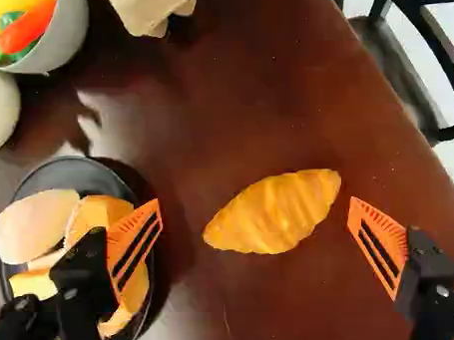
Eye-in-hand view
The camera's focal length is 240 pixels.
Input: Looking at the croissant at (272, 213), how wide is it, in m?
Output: 0.065 m
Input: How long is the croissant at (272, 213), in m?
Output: 0.124 m
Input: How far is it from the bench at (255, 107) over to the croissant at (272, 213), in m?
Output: 0.121 m
